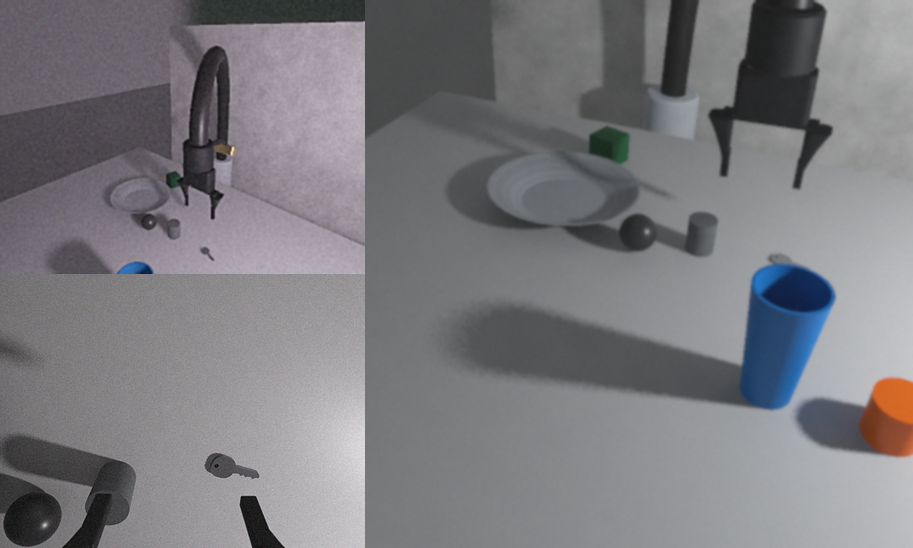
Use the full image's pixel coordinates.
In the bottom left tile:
Distance from camera: which is greater, the cylinder at pixel (117, 485) or the key at pixel (230, 468)? Answer in a sentence.
Answer: That's the key.
Which is farther out, the ball at pixel (32, 519) or the spot at (277, 537)? Answer in a sentence.
Answer: My answer is the spot at (277, 537).
Estimate the distance that separates the key at pixel (230, 468) and the cylinder at pixel (117, 485). Tell me briefly.
Answer: 9.8 cm
Depth of the spot at (37, 293) from the viewer? Tell me briefly.
Answer: 18.1 cm or so.
Given the spot at (192, 299) and the spot at (198, 457), return the one closer to the camera. Answer in a sentence.
Answer: It's the spot at (192, 299).
At what distance from the camera does the spot at (363, 471) appear? Answer in a sentence.
Answer: I'd say 24.5 cm.
If I'm looking through this camera, how far away is the spot at (176, 444)? Tell me briefly.
Answer: Looks like 22.7 cm.
